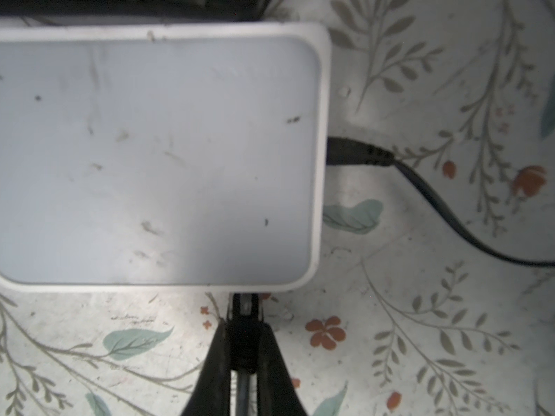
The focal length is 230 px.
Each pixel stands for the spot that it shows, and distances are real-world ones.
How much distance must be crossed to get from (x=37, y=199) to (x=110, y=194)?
0.024m

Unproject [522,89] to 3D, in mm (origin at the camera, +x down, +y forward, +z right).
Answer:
(-38, 92, 83)

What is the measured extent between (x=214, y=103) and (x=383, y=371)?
0.127 metres

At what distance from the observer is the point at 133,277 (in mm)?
74

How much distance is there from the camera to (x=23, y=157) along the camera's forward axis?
62 mm

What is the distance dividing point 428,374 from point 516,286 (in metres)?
0.050

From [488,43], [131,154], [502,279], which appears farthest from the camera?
[502,279]

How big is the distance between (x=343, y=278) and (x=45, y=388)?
144 mm

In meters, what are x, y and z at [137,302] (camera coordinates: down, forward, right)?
(0.037, 0.093, -0.059)

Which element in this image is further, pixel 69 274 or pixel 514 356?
pixel 514 356

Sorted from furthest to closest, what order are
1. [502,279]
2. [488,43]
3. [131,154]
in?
1. [502,279]
2. [488,43]
3. [131,154]

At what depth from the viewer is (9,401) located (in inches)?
3.81

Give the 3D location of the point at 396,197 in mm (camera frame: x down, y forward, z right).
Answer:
(-4, 96, 44)

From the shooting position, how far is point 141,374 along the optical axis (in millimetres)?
101

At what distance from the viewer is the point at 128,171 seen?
6.7cm

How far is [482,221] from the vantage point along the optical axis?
103mm

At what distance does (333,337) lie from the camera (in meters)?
0.108

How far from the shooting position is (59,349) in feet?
0.308

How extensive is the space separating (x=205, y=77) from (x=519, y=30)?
103 mm

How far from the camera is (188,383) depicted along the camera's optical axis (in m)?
0.105

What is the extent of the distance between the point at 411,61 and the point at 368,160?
0.109ft

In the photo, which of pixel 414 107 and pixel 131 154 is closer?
pixel 131 154

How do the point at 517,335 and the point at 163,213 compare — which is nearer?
the point at 163,213
